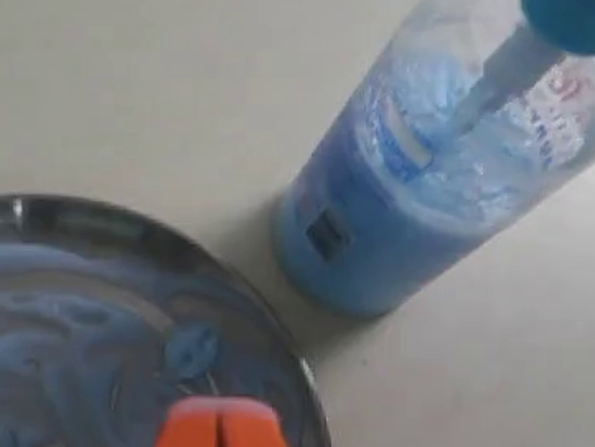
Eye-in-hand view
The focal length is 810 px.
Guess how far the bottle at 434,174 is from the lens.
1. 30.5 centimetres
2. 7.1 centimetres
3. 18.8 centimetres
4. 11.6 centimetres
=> 1. 30.5 centimetres
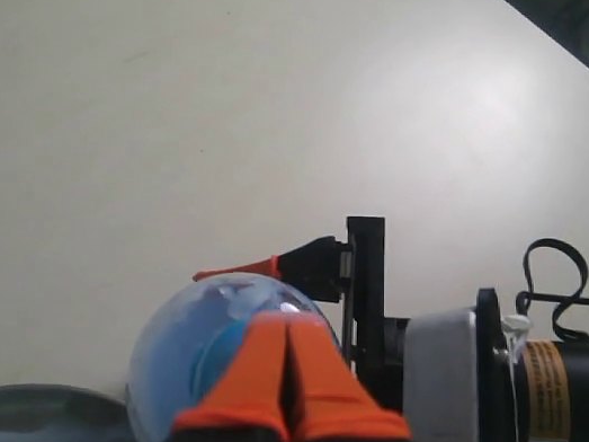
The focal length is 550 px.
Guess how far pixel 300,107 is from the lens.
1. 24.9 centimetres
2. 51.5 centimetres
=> 2. 51.5 centimetres
